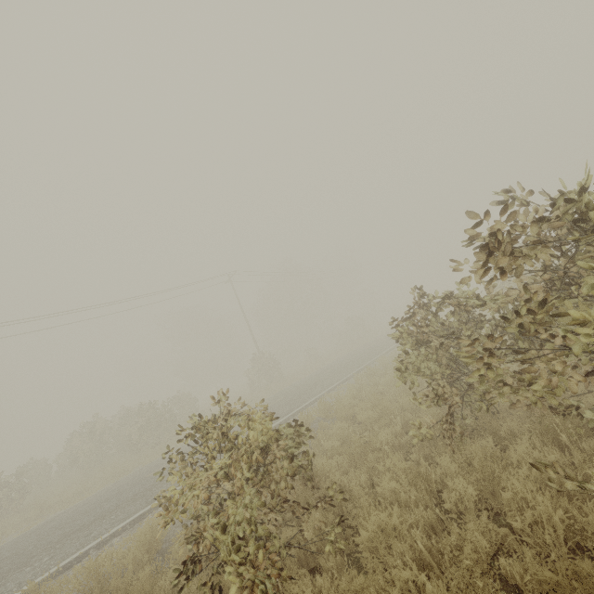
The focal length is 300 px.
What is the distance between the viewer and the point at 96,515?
9.47 m

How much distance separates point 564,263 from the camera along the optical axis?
142 inches

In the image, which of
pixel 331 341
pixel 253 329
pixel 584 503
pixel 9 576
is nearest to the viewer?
pixel 584 503

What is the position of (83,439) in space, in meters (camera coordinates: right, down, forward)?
(-14.92, 9.94, 20.72)

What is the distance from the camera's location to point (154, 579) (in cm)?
485

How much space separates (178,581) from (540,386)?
4963 millimetres

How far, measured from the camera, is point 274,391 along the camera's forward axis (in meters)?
24.6

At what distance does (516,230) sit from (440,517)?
13.2 feet

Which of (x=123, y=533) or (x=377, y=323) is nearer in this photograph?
(x=123, y=533)

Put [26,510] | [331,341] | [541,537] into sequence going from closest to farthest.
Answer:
[541,537], [26,510], [331,341]

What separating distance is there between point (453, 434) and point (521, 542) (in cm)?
174

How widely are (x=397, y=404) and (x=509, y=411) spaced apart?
9.49 ft

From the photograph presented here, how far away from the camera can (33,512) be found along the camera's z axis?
13.9 meters

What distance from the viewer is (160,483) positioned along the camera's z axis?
33.8 feet

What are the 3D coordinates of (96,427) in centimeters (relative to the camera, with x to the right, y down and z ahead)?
(-1446, 938, 2138)

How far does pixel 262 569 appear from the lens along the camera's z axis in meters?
3.48

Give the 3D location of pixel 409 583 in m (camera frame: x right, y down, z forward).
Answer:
(1.16, 2.94, 3.05)

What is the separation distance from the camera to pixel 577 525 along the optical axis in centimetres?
314

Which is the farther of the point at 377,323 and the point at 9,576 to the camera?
the point at 377,323

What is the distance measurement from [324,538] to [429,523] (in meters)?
1.56

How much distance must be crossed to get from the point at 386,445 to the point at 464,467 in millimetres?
1728

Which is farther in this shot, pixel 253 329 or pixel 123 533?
pixel 253 329
